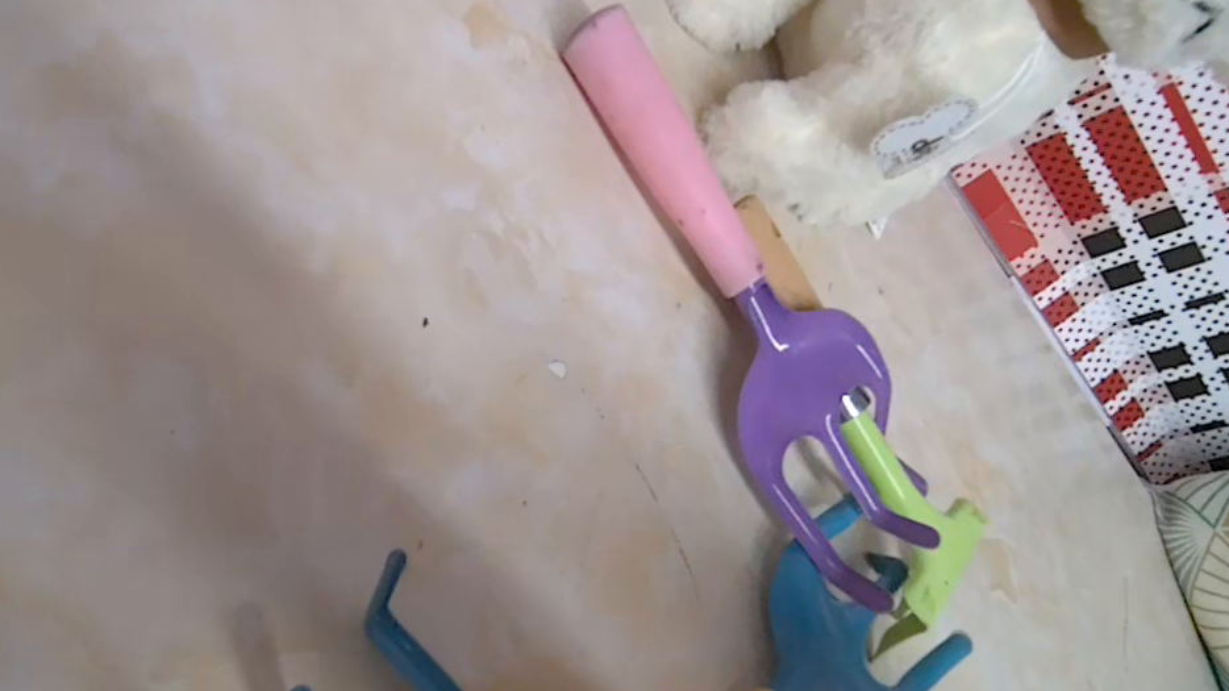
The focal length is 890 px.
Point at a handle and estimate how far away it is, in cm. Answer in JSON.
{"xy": [612, 65], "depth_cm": 30.1}
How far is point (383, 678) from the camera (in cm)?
21.3
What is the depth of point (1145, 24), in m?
0.273
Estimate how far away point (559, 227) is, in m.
0.294
